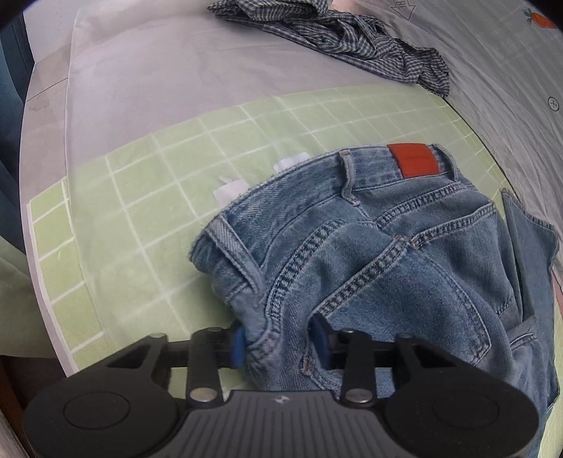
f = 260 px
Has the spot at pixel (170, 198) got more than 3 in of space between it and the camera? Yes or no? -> Yes.
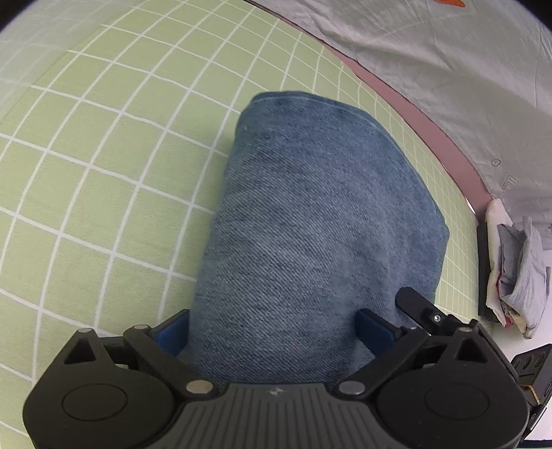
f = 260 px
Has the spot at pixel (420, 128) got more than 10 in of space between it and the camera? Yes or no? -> Yes.
